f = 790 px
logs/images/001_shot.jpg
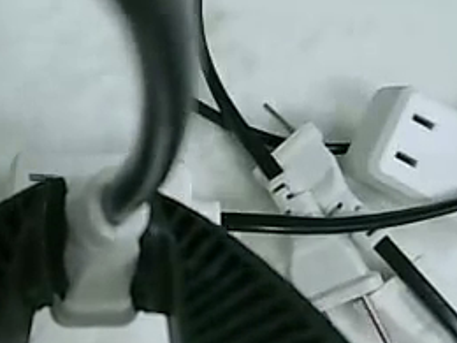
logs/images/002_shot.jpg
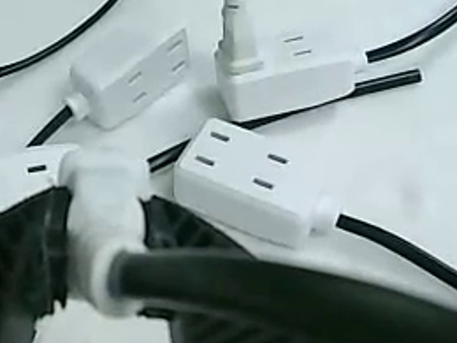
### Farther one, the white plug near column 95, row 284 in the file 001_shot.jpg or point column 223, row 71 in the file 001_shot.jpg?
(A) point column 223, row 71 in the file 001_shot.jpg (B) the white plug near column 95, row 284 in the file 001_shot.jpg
A

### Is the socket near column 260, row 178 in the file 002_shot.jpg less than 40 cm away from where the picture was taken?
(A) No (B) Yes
B

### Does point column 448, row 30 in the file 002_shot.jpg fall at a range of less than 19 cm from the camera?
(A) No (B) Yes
A

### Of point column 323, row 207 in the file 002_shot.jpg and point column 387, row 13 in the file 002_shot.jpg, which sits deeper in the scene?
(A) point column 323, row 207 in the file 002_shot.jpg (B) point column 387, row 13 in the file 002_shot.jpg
B

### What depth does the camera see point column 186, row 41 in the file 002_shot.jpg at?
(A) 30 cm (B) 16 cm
A

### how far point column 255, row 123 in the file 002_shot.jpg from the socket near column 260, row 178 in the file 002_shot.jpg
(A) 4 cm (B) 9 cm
A

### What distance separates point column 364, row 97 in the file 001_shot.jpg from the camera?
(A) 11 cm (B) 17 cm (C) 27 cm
C

